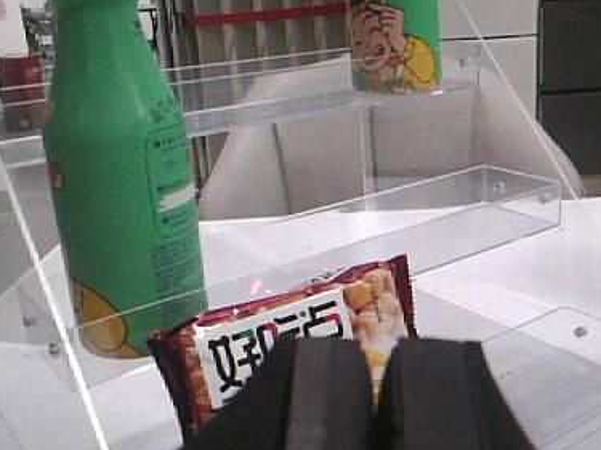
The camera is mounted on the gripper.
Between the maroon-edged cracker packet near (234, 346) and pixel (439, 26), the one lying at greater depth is pixel (439, 26).
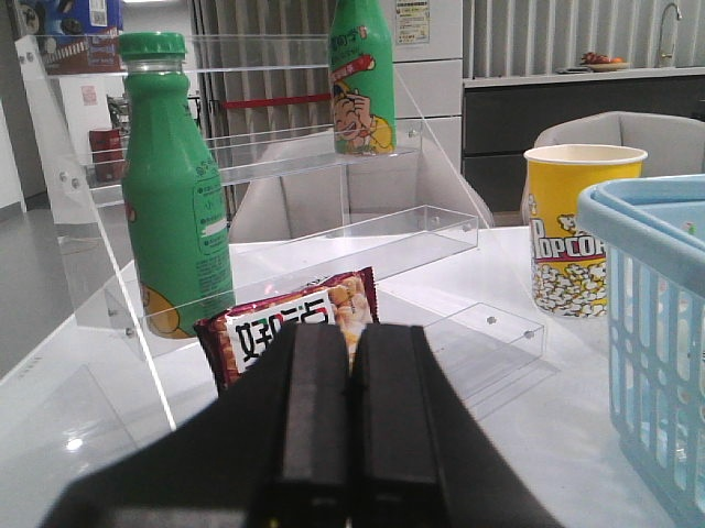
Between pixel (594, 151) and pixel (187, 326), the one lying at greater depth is pixel (594, 151).
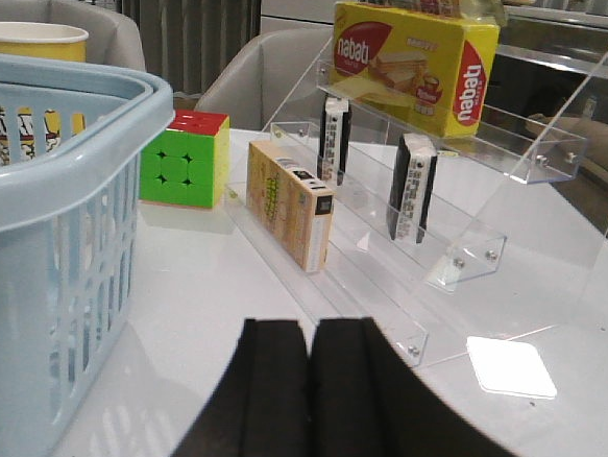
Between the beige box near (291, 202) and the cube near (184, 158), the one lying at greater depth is the cube.
